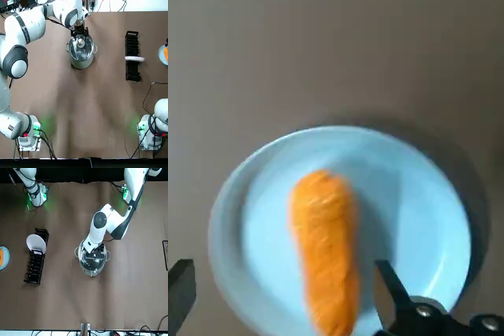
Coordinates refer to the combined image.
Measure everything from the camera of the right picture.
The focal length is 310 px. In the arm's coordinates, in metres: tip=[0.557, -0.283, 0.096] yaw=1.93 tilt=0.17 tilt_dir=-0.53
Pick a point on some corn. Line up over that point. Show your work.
Corn: at (327, 281)
Spot straight below the gripper: (299, 222)
Error right in the image ~ 0.018 m
Error up in the image ~ -0.042 m
Image right, in the arm's axes = (cos(yaw), sin(yaw)) = (cos(1.93), sin(1.93)) = (-0.352, 0.936)
Image up, in the arm's axes = (-sin(yaw), cos(yaw)) = (-0.936, -0.352)
Move = error right * image right + error up * image up = 0.018 * (-0.352, 0.936) + (-0.042) * (-0.936, -0.352) = (0.033, 0.032) m
Goal = tip + move = (0.557, -0.283) + (0.033, 0.032) = (0.590, -0.251) m
Length of the move = sqrt(0.033**2 + 0.032**2) = 0.046 m
Lined up already (within 0.02 m)? 0.046 >= 0.02, so no
